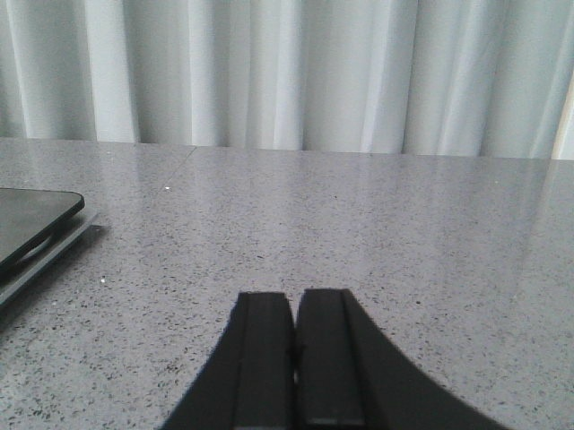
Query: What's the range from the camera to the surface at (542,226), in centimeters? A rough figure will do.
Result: 45 cm
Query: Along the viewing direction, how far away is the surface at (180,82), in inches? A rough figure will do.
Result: 27 in
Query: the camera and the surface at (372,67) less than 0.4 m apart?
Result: No
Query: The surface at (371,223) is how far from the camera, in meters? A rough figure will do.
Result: 0.44 m
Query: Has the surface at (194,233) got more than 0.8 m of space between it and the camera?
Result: No
